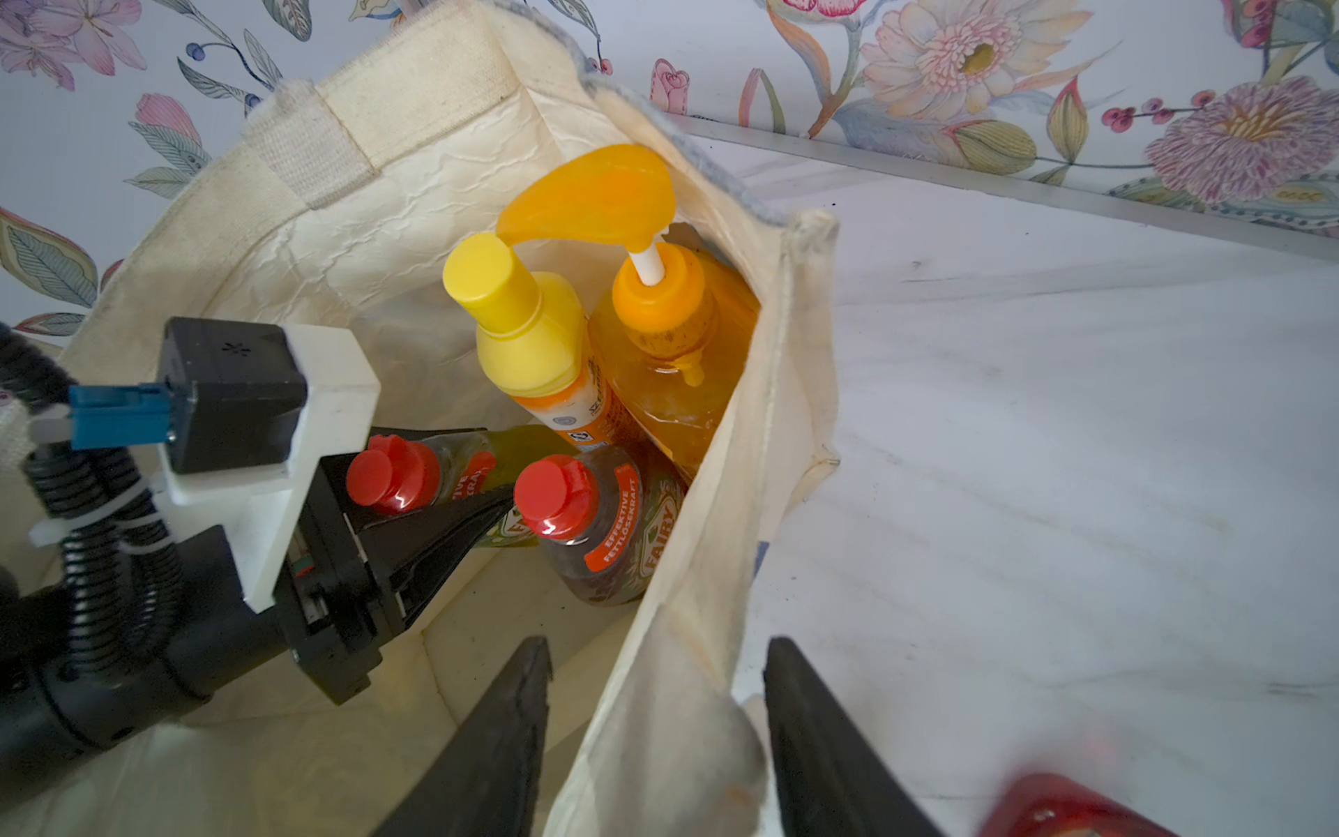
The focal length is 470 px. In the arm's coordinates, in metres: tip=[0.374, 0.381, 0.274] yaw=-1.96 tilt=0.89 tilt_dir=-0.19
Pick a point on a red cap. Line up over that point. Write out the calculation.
Red cap: at (392, 480)
Where the gripper would land: (744, 632)
Offset right in the image ≈ -0.127 m
Offset up in the image ≈ 0.057 m
Image right, in the arm's axes = (cos(yaw), sin(yaw)) = (cos(-1.96), sin(-1.96)) = (-0.379, -0.925)
Image up, in the arm's axes = (-sin(yaw), cos(yaw)) = (0.925, -0.379)
Move = offset right × image right + offset up × image up = -0.127 × (-0.379, -0.925) + 0.057 × (0.925, -0.379) = (0.101, 0.096) m
Target = tip + move = (0.374, 0.381) + (0.101, 0.096) = (0.475, 0.477) m
Length of the move = √(0.101² + 0.096²) = 0.139 m
Lined up before the move (within 0.02 m)? 0.139 ≥ 0.02, so no
